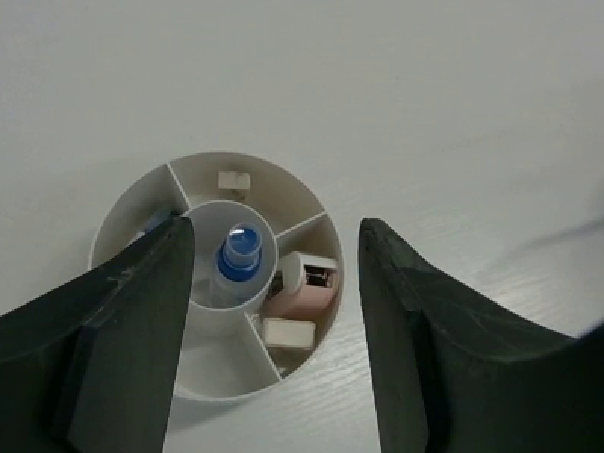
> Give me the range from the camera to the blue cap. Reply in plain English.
It's about 0.291 meters away.
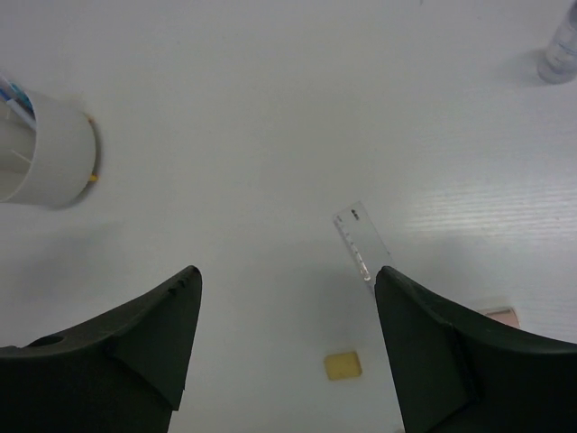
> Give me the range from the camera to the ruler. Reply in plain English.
It's about 0.351 meters away.
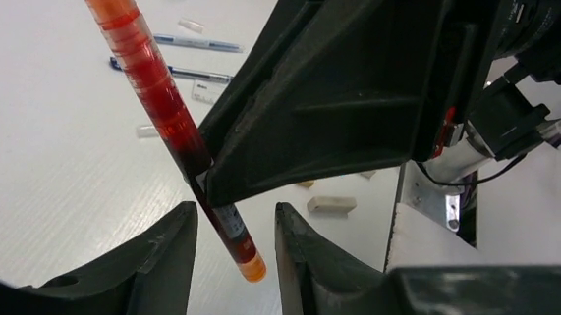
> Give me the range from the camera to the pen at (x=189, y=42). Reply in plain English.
It's about 0.493 meters away.
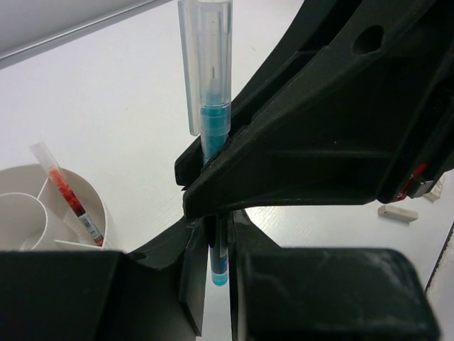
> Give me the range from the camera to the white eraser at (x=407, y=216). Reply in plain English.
It's about 0.421 meters away.
